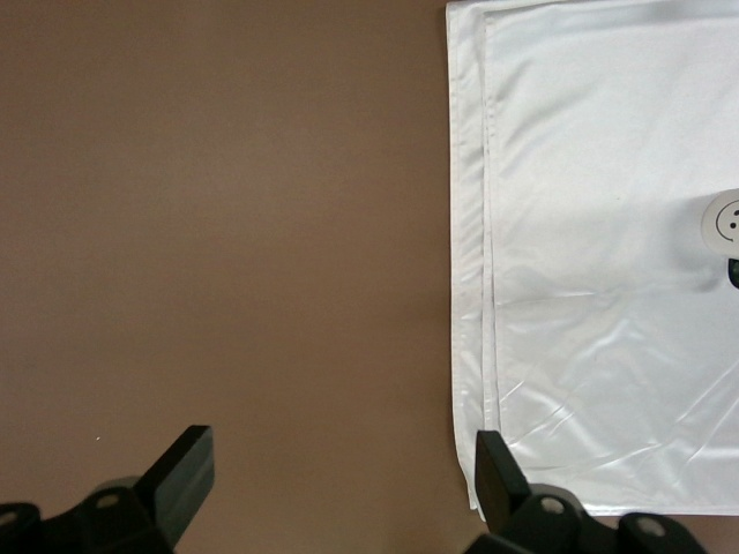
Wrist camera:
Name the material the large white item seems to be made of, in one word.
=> Fabric
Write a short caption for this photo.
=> A gripper reaches over a brown surface beside a folded white cloth.
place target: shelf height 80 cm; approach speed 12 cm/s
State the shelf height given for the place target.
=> The shelf height for the place target is 80 cm.
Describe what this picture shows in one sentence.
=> A folded, shiny white cloth lies on a brown surface, with two black gripper fingers at the bottom and part of a round white object with a smiley face at the right edge.
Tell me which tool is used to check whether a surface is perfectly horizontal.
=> A spirit level
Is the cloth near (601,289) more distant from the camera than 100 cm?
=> no
